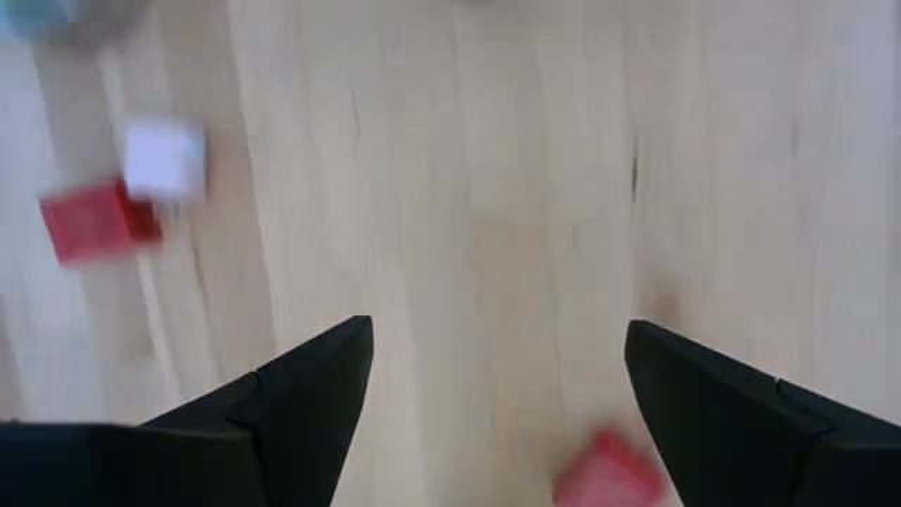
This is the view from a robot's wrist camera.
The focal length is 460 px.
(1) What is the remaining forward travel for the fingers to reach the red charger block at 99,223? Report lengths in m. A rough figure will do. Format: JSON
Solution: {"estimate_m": 0.18}
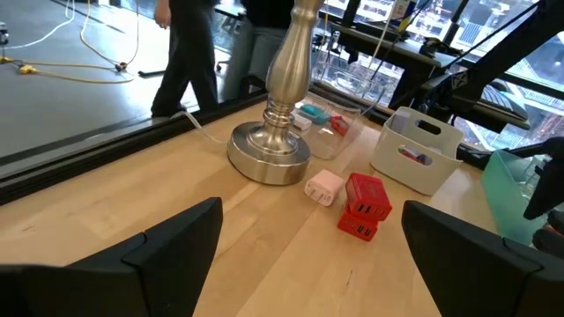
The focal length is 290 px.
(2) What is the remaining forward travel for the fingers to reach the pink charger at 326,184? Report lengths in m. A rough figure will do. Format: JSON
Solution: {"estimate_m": 0.27}
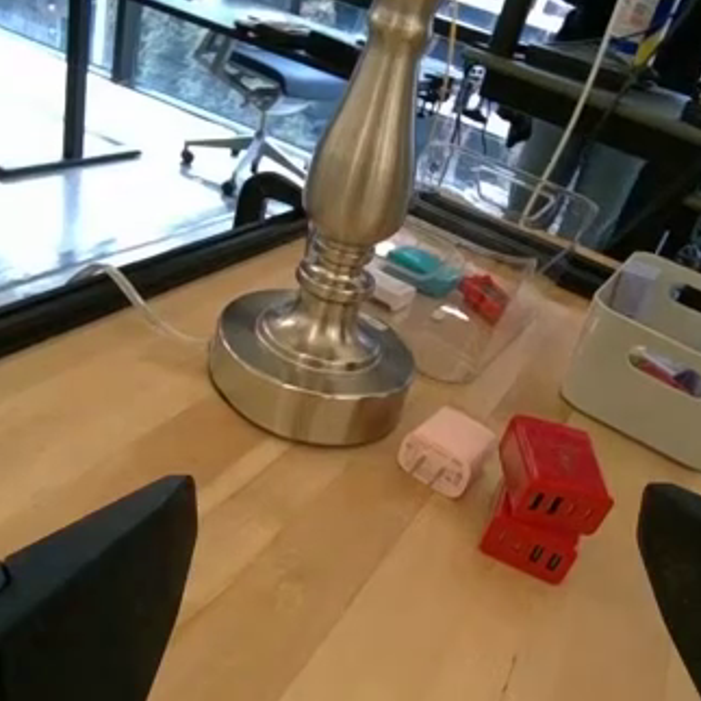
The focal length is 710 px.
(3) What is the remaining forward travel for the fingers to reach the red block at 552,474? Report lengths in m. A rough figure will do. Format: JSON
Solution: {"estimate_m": 0.21}
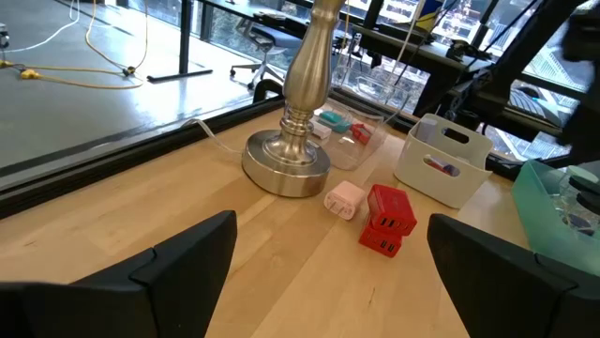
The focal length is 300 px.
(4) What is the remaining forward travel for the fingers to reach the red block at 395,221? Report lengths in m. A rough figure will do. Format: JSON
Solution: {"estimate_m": 0.21}
